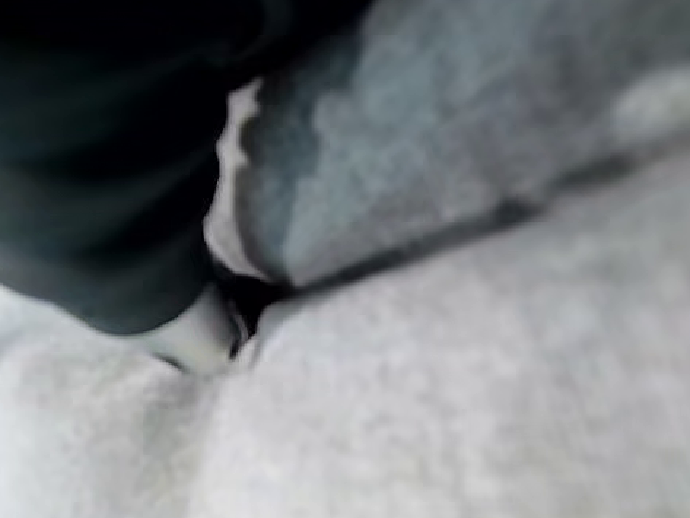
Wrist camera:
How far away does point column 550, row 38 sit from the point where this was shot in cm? about 7.0 centimeters
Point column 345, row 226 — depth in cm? about 8.4 centimeters
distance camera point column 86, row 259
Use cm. about 6.4 centimeters
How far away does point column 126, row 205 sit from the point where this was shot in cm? about 6.0 centimeters
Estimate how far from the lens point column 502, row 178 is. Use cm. about 7.9 centimeters
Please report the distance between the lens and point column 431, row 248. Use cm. about 7.7 centimeters
